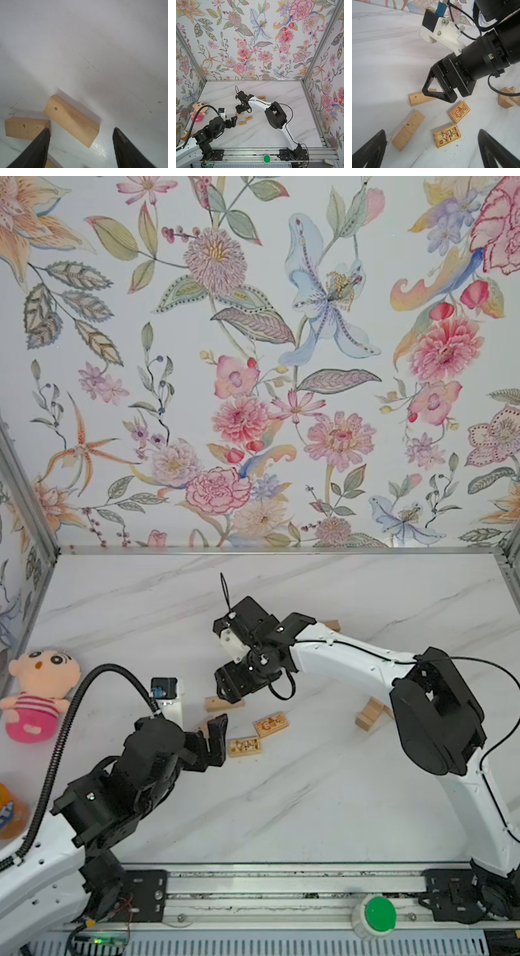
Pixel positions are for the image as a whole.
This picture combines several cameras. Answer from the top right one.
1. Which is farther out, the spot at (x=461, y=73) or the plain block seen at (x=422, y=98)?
plain block seen at (x=422, y=98)
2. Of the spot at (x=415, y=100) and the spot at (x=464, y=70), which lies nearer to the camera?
spot at (x=464, y=70)
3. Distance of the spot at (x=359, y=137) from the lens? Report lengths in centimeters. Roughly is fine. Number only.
18
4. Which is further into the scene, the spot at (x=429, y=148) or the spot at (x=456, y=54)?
spot at (x=429, y=148)
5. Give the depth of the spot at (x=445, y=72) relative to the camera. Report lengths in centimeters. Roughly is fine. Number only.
15
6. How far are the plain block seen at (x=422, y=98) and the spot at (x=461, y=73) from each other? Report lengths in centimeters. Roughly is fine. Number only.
13
